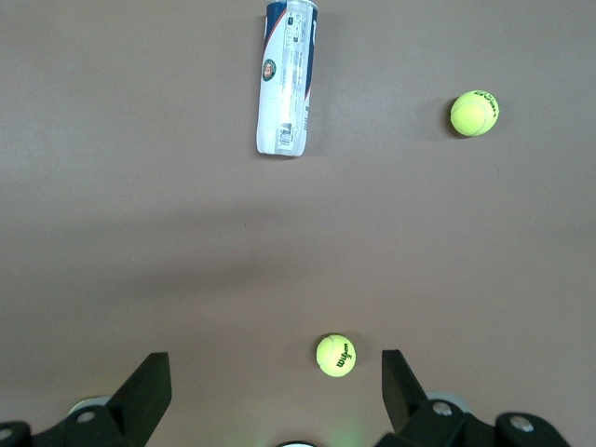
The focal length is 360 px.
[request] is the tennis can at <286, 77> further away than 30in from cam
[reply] No.
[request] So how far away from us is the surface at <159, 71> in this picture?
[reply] 556mm.
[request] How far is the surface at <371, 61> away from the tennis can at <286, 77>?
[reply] Best guess: 148mm.
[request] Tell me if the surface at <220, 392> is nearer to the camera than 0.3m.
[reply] No.
